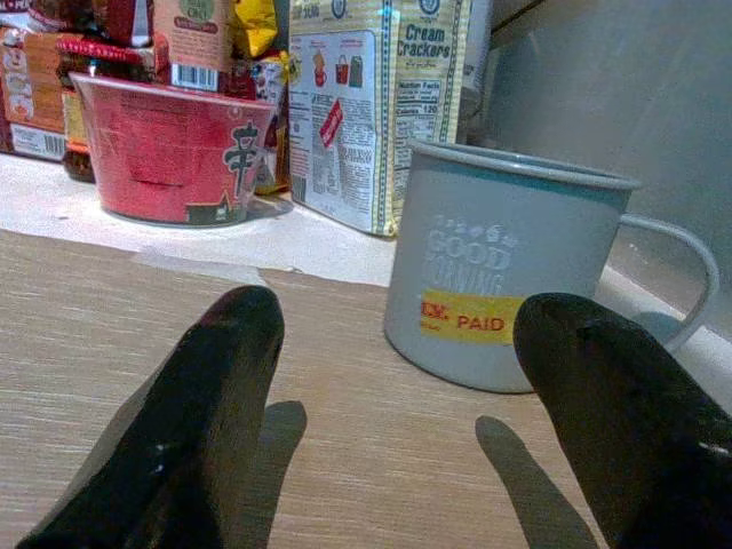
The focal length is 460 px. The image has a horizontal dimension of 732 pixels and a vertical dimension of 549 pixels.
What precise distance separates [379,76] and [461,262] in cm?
19.9

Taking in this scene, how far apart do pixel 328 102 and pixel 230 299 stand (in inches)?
11.51

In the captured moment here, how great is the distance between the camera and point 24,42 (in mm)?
390

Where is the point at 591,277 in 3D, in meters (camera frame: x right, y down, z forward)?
(0.076, 0.001, 0.155)

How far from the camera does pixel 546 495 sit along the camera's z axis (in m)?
0.12

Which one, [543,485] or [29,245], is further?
[29,245]

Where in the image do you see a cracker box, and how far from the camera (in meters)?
[366, 102], 0.315 meters

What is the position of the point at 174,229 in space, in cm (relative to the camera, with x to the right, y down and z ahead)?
(-12.3, -2.8, 29.8)

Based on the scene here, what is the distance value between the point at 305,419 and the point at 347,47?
26.7 centimetres

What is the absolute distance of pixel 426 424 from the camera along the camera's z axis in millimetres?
145

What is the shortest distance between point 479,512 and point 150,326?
5.13 inches

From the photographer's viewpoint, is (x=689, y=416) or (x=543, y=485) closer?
(x=689, y=416)

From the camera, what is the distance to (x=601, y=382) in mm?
74

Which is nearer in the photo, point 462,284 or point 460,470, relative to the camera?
point 460,470

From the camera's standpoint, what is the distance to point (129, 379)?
14.3 centimetres

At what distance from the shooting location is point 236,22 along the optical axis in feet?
1.27

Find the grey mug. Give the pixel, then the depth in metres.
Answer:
[503,281], 0.150 metres

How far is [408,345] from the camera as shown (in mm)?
175

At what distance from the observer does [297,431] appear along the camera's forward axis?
133mm

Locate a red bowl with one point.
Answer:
(173,149)
